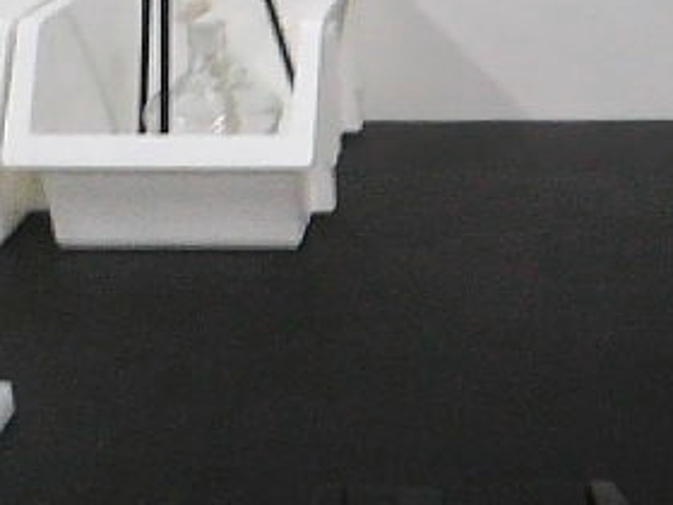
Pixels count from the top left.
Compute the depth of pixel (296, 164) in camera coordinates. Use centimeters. 59.2cm
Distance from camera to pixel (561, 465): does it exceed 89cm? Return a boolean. false
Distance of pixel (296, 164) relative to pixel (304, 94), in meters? 0.037m
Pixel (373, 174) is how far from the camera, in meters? 0.734m
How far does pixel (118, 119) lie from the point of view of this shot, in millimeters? 726mm
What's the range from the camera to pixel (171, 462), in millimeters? 466mm
